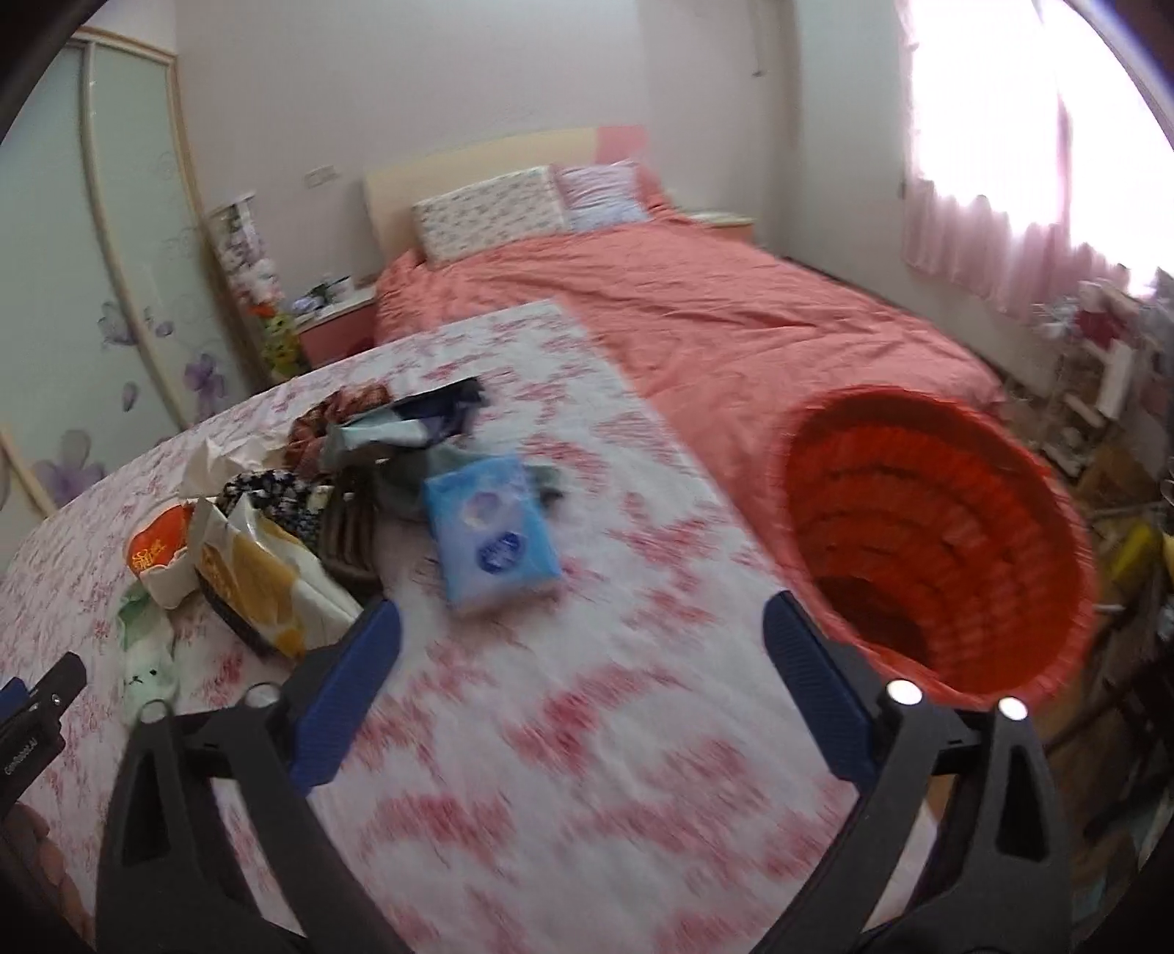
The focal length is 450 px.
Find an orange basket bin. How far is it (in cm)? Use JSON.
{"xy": [932, 544], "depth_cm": 33.3}
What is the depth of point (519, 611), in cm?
19.5
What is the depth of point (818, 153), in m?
2.011
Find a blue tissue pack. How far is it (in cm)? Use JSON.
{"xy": [492, 533], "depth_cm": 20.0}
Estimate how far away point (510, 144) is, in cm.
172.9
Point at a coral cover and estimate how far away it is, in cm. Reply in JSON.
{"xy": [698, 316], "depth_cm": 105.4}
